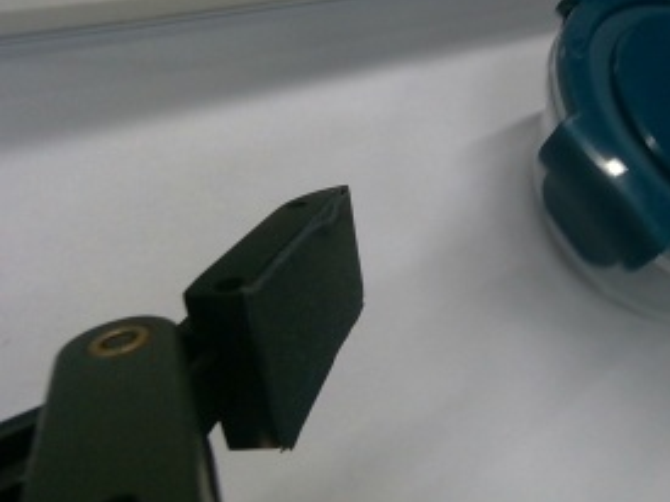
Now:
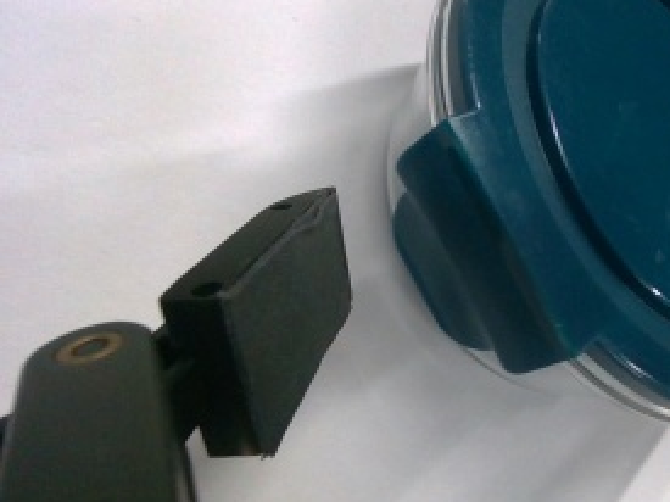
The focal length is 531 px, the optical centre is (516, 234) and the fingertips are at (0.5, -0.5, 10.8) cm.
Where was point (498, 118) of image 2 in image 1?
[596, 117]
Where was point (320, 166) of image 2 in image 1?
[487, 187]
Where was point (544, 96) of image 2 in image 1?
[626, 101]
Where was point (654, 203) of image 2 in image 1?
out of view
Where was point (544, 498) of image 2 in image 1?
out of view
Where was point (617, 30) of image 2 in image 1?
out of view
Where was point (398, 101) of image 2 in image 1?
[533, 137]
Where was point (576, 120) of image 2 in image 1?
[653, 112]
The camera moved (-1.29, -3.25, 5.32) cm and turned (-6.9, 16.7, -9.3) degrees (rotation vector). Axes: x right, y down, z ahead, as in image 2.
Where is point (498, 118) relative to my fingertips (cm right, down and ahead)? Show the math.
In image 1: (596, 117)
Lens distortion: small
With the camera's turn undone = (596, 117) rotated by (6.9, -16.7, 9.3) degrees = (464, 51)
Disparity in y = 51 - 118 = -67 px
Pixels from centre = 51 - 234 = -183 px
Depth = (focal length * move down - pixels from centre * move ahead) / disparity = (531 * (-3.25) - (-183) * 5.32) / (-67) = (-1725.75 - (-973.56)) / (-67) = -752.19 / (-67) = 11.2 cm
Right of the camera = (x - centre x) * depth / focal length = (498 - 516) * 11.2 / 531 = -0.4 cm
Down from the camera = (y - centre y) * depth / focal length = (118 - 234) * 11.2 / 531 = -2.4 cm
Offset = (right, down, depth) - fingertips = (-0.4, -2.4, 11.2) - (0.5, -0.5, 10.8) = (-0.9, -1.9, 0.4) cm
Would the fingertips close on that exact spot? maybe
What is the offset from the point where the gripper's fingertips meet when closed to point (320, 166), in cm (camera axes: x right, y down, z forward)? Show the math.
In image 1: (487, 187)
Lens distortion: small
With the camera's turn undone = (487, 187) rotated by (6.9, -16.7, 9.3) degrees = (337, 99)
Disparity in y = 99 - 166 = -67 px
Pixels from centre = 99 - 234 = -135 px
Depth = (focal length * move down - pixels from centre * move ahead) / disparity = (531 * (-3.25) - (-135) * 5.32) / (-67) = (-1725.75 - (-718.2)) / (-67) = -1007.55 / (-67) = 15.0 cm
Right of the camera = (x - centre x) * depth / focal length = (320 - 516) * 15.0 / 531 = -5.5 cm
Down from the camera = (y - centre y) * depth / focal length = (166 - 234) * 15.0 / 531 = -1.9 cm
Offset = (right, down, depth) - fingertips = (-5.5, -1.9, 15.0) - (0.5, -0.5, 10.8) = (-6.0, -1.4, 4.2) cm
Would the fingertips close on that exact spot? no
